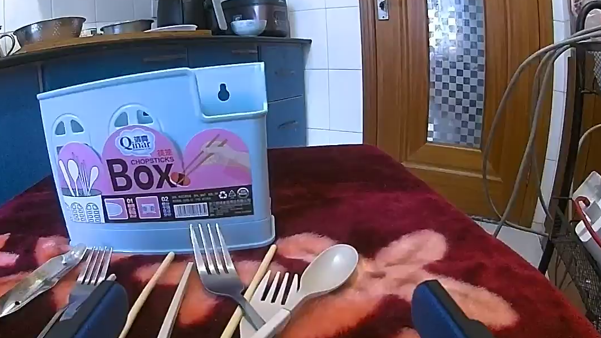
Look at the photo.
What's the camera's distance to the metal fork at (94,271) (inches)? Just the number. 9.0
